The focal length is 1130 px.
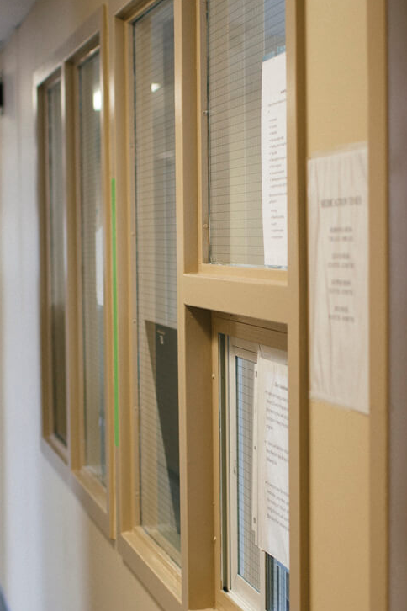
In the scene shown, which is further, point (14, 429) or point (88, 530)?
point (14, 429)

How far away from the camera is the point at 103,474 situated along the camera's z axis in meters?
3.32

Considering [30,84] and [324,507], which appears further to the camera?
[30,84]

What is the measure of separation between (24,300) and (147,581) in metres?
2.20

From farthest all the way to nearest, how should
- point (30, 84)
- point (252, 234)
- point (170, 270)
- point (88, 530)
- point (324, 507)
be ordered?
1. point (30, 84)
2. point (88, 530)
3. point (170, 270)
4. point (252, 234)
5. point (324, 507)

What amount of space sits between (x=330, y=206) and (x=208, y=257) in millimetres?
685

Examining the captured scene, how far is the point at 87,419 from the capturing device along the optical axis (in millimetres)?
3587

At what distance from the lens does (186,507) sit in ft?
7.07

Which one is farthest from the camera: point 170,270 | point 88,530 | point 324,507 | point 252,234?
point 88,530

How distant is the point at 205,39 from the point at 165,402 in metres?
0.83

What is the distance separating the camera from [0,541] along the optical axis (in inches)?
220

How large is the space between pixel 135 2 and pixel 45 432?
2.02m

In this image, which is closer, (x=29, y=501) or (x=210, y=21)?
(x=210, y=21)

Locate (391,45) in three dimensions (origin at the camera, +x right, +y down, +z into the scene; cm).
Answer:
(21, -29, 127)

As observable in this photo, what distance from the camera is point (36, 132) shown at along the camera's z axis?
4.04 m

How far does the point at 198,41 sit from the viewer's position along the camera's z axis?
2065mm

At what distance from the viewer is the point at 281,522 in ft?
6.00

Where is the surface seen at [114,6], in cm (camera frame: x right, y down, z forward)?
(-20, -69, 265)

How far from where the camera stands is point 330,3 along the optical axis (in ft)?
4.82

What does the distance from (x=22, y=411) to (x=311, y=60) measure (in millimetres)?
3414

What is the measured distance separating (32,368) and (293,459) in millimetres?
2923

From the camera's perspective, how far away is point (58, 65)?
3557 mm

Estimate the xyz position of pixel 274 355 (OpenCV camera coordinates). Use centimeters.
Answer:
(12, 8, 185)
